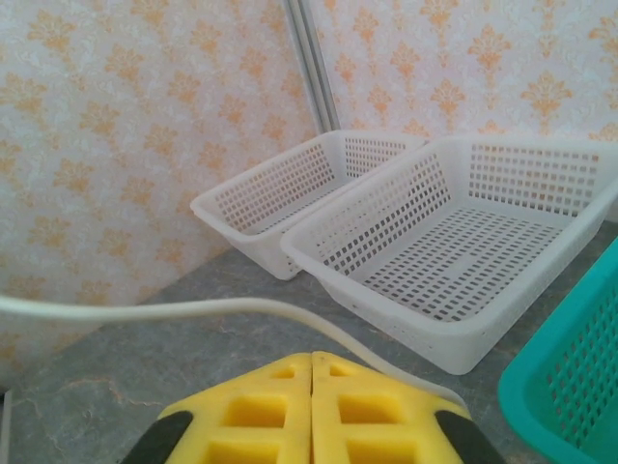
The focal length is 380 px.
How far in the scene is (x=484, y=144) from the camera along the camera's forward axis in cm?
54.1

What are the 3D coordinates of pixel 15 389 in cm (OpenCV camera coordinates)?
(-41.4, 22.3, 52.3)

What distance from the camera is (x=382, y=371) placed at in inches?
14.13

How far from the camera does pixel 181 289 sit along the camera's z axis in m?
0.624

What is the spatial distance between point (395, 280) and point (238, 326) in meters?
0.213

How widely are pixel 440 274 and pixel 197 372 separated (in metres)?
0.317

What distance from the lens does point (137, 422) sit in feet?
1.344

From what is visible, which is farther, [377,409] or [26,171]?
[26,171]

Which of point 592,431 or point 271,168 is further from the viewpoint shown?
point 271,168

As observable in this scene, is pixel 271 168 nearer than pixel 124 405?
No

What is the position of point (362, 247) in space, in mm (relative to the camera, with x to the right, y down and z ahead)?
(67, 26, 508)

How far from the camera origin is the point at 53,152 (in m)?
0.547

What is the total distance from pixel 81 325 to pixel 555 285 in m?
0.691

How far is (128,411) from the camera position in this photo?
0.427 m

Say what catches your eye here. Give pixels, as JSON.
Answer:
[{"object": "white cable", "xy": [145, 309]}]

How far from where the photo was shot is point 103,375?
49.2 cm

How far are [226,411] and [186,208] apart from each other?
65.8cm

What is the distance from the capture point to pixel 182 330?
20.74 inches
